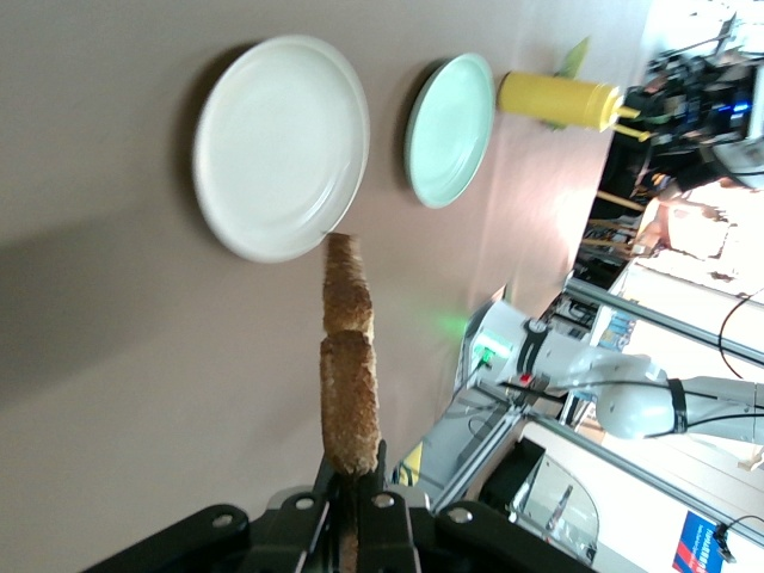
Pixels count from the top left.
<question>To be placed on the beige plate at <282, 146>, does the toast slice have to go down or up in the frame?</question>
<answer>up</answer>
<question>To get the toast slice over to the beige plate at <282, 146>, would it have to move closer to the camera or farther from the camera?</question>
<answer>farther</answer>
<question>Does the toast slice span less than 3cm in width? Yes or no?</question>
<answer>yes</answer>
